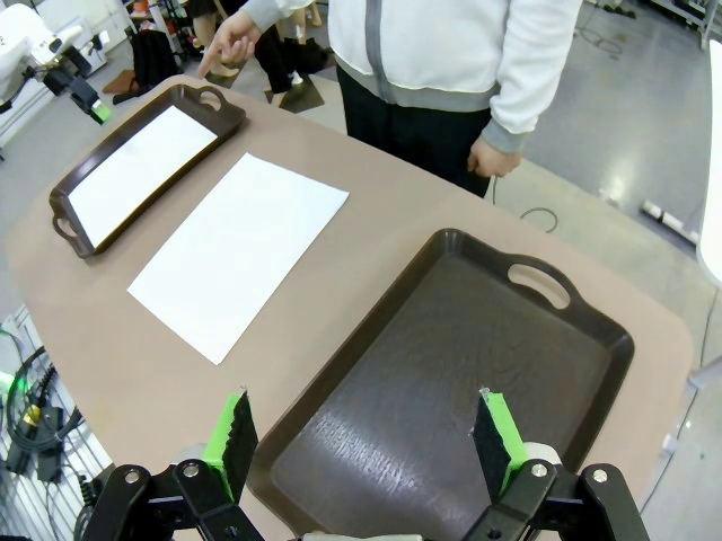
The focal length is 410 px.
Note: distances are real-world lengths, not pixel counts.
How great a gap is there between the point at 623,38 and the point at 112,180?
3122 millimetres

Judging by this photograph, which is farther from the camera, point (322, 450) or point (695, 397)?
point (695, 397)

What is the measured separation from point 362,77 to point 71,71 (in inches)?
19.60

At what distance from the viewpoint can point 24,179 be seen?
211.8cm

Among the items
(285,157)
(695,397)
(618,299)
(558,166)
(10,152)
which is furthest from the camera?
(10,152)

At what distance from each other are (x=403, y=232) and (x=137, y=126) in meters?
0.568

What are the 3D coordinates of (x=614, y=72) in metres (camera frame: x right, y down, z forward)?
(1.564, -1.266, 1.891)

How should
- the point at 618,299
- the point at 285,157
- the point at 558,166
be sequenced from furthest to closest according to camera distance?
1. the point at 558,166
2. the point at 285,157
3. the point at 618,299

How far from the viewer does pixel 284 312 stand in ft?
1.650

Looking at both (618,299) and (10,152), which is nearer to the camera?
(618,299)

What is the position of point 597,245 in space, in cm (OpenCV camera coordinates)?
(96.5, -15.0, 143.6)

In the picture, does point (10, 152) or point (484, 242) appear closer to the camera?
point (484, 242)

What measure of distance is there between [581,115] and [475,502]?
2.070m

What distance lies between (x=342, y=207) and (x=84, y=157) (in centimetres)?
54.1

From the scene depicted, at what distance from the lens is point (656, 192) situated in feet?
4.830

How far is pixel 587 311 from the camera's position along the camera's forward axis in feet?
1.355

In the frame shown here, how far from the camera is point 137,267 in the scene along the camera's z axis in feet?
1.778

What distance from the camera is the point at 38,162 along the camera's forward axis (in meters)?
2.161

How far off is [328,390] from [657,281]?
4.878 feet

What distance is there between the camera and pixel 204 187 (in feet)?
1.946

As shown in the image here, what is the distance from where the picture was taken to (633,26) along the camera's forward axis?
2145 mm

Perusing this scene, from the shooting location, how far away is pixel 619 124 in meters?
1.694

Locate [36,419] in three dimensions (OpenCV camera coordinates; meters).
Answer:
(-0.581, 0.250, 0.561)
